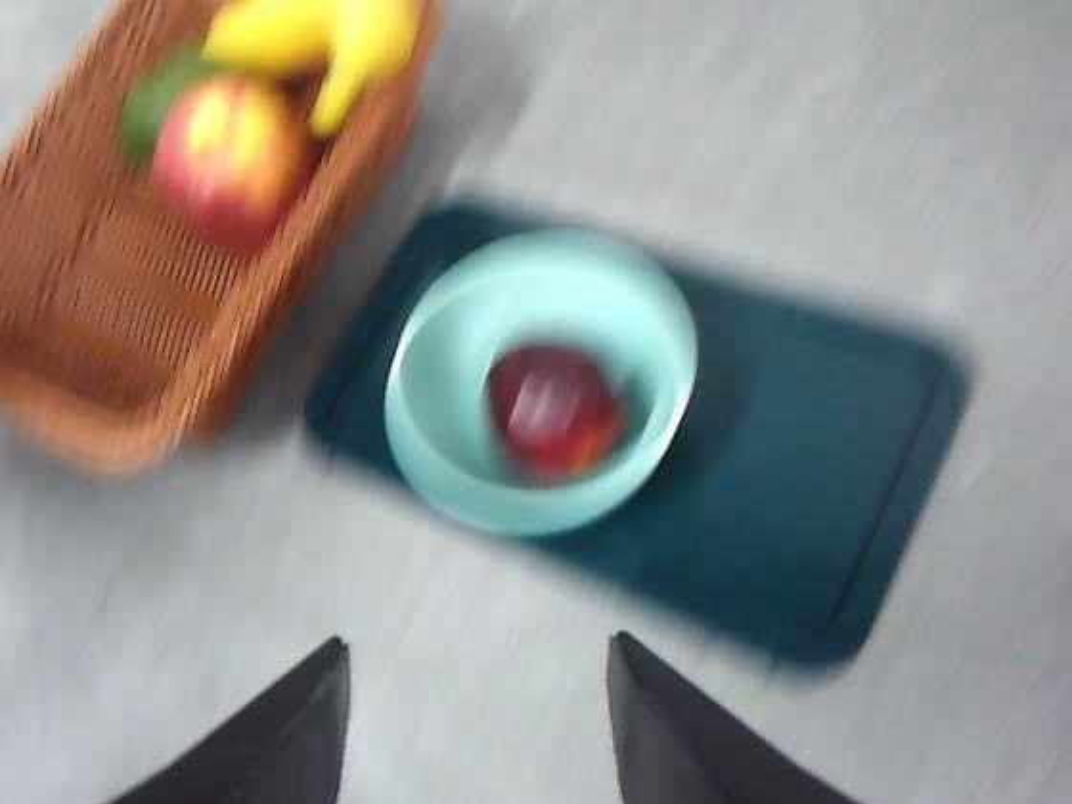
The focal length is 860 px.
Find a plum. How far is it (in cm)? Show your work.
Position in the image: (554, 410)
Edge pixels: (519, 347), (588, 469)
Apparent size = √((588 − 519)² + (469 − 347)²) = 140 px
Actual size ≈ 5.6 cm
Depth = focal length × actual size / apparent size = 860 × 5.6 / 140 = 34.4 cm
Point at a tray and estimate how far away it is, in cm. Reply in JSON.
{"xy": [824, 481], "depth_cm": 35.4}
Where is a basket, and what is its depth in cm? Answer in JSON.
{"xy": [79, 309], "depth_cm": 47.0}
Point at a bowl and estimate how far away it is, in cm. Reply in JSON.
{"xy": [443, 410], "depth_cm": 37.2}
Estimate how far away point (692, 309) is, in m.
0.397
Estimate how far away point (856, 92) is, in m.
0.422
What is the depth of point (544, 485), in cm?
36.1
